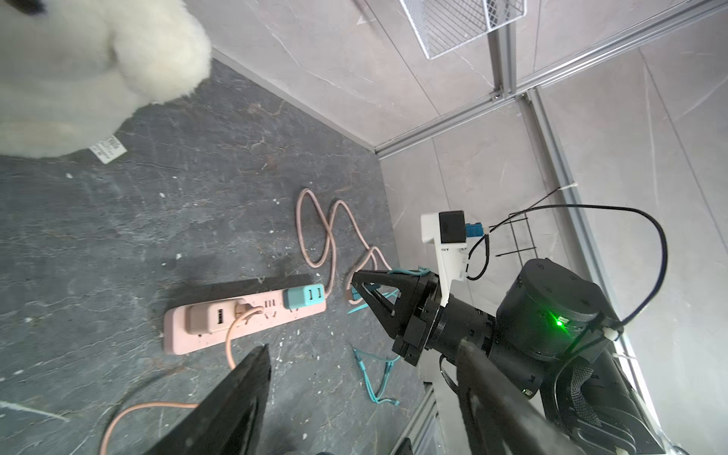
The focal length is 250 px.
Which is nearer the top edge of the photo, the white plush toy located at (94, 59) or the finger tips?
The white plush toy located at (94, 59) is closer to the top edge than the finger tips.
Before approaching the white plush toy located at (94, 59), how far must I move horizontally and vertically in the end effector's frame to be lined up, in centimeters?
The in-plane displacement from the gripper axis to the white plush toy located at (94, 59) amounts to 15.0 centimeters to the left and 9.8 centimeters up.
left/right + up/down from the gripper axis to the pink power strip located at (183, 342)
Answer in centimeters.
Aligning the claw with the pink power strip located at (183, 342) in the tool frame takes 17.8 centimeters to the left and 12.9 centimeters down.
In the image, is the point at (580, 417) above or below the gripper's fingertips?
In the image, the point at (580, 417) is below the gripper's fingertips.
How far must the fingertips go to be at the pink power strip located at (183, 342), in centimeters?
Around 24.7 centimeters to the pink power strip located at (183, 342).
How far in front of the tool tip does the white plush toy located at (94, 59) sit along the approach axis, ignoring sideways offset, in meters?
I'd say 0.102 meters.
